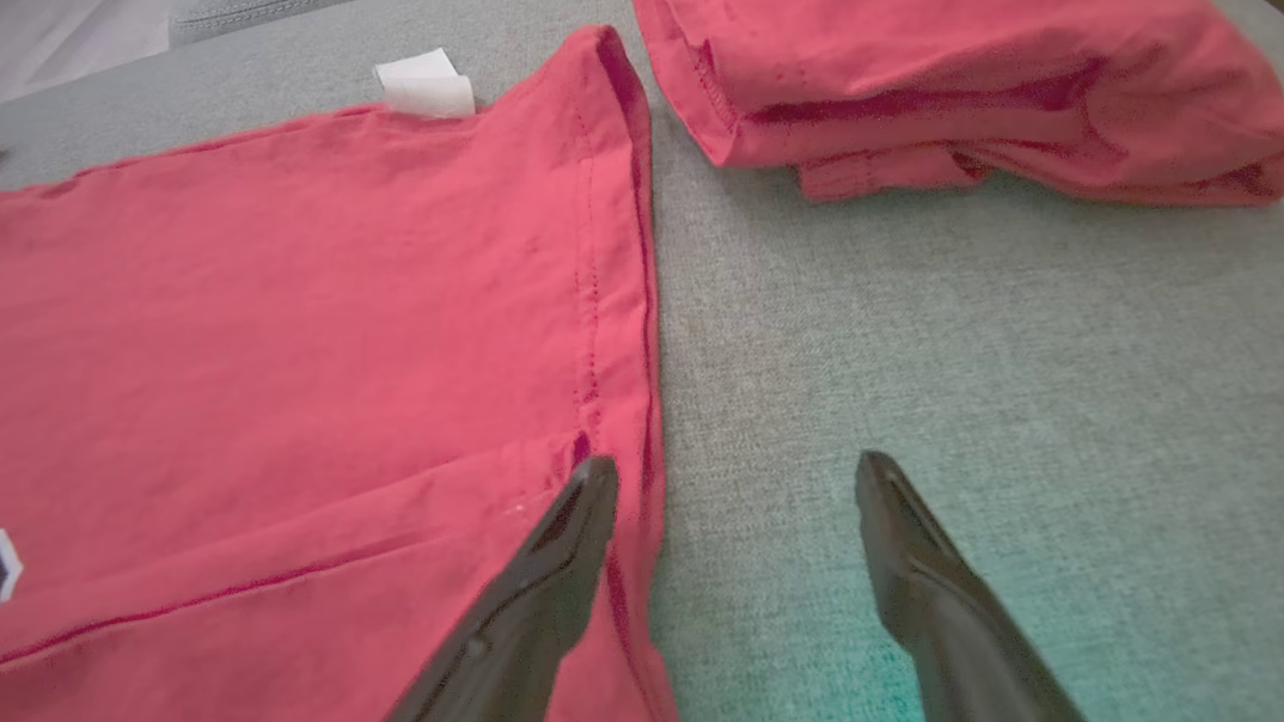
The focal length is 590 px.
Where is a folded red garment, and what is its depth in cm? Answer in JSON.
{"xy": [978, 55], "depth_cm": 12.2}
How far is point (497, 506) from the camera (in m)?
0.120
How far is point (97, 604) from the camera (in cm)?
11.4
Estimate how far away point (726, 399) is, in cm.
13.3
